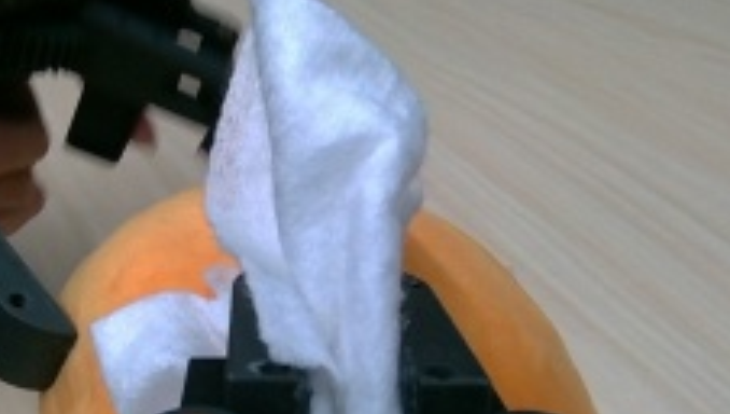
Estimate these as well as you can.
Query: How much distance separates the camera from the white wipe seen at (x=321, y=205)?
[1] 2.4 centimetres
[2] 4.5 centimetres
[3] 15.5 centimetres
[4] 8.4 centimetres
Result: [4] 8.4 centimetres
Query: How much distance separates the camera from point (x=673, y=240)?
[1] 30.7 centimetres
[2] 61.0 centimetres
[3] 120.9 centimetres
Result: [1] 30.7 centimetres
Query: How much distance separates the camera from point (x=353, y=234)?
[1] 17.1 centimetres
[2] 8.3 centimetres
Result: [2] 8.3 centimetres
Query: How much distance separates the camera from point (x=146, y=14)?
[1] 33.2 centimetres
[2] 19.5 centimetres
Result: [2] 19.5 centimetres
